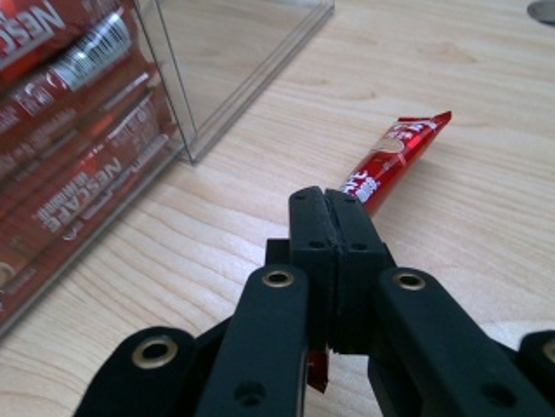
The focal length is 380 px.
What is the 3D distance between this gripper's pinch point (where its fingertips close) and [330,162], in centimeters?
8.8

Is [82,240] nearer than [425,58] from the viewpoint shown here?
Yes

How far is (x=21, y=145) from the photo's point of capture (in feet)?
0.416

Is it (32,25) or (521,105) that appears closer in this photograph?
(32,25)

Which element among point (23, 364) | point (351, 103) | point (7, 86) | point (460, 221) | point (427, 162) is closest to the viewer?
point (7, 86)

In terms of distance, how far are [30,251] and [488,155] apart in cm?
20.9

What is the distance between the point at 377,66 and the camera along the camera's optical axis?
0.243m

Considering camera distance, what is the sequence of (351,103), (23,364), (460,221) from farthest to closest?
(351,103)
(460,221)
(23,364)

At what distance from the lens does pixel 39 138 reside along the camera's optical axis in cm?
13.1

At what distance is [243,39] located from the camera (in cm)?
27.0

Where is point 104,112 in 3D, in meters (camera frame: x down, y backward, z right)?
(-0.038, -0.150, -0.068)

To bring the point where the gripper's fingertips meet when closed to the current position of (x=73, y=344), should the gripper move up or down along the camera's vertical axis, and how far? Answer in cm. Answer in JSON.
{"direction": "down", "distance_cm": 4.5}

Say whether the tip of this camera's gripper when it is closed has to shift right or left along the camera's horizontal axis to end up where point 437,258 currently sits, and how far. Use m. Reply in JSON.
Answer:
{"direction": "right", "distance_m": 0.054}

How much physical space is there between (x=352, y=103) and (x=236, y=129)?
2.76 inches

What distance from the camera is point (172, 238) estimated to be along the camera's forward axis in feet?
0.562

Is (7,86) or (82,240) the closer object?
(7,86)

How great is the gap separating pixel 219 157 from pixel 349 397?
13.0cm

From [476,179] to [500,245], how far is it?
37 mm

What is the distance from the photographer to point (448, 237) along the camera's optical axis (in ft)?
0.525

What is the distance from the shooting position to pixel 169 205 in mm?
183

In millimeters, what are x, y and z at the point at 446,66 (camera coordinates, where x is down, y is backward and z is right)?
(-91, -237, 109)

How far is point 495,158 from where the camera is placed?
18.6cm

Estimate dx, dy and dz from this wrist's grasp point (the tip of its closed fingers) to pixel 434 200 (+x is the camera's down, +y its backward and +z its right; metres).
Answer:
(-0.010, -0.061, 0.060)

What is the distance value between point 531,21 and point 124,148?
0.292 m

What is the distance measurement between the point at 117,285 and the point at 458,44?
0.257 metres

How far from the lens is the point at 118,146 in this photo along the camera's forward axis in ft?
0.530

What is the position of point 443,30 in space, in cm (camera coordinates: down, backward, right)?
(-12.8, -26.5, 11.9)
